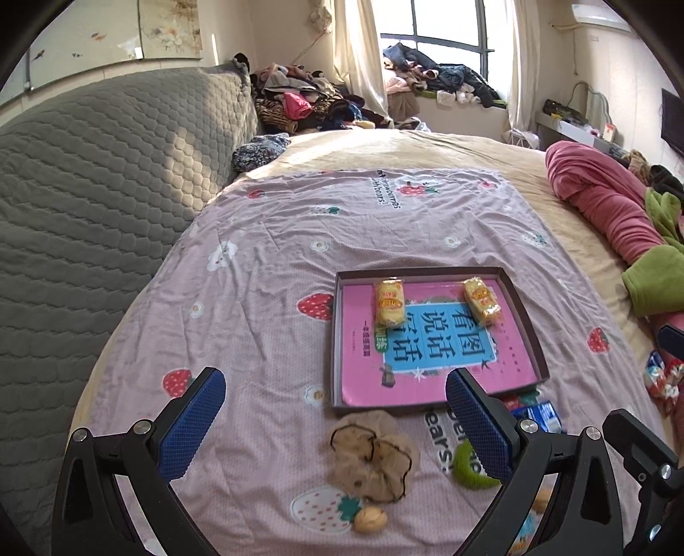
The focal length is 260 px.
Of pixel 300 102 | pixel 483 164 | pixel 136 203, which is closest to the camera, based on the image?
pixel 136 203

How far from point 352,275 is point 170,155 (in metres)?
0.721

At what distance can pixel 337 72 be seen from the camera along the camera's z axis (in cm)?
173.4

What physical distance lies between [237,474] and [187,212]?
0.778m

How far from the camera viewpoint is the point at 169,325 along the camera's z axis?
40.9 centimetres

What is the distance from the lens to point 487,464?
67 millimetres

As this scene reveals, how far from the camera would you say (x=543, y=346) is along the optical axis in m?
0.327

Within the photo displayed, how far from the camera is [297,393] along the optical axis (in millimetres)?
329

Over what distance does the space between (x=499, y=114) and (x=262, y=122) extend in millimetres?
2412

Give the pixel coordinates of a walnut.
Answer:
(370,520)

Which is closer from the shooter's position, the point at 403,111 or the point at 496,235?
the point at 496,235

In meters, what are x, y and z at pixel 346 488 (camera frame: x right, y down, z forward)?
(0.010, 0.217, 0.236)

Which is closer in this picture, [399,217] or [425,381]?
[425,381]

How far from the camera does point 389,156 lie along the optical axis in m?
0.960

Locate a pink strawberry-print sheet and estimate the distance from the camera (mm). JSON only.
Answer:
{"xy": [299, 240], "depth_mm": 545}

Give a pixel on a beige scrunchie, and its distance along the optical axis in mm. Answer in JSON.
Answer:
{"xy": [374, 458], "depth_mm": 238}

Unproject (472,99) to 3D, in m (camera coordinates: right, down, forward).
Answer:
(1.363, -1.967, 1.871)

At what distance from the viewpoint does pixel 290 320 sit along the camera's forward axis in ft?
1.357

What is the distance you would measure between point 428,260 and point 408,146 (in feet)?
2.833

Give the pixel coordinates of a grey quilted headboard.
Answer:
(107, 180)

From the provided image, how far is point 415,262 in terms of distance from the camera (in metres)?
0.467
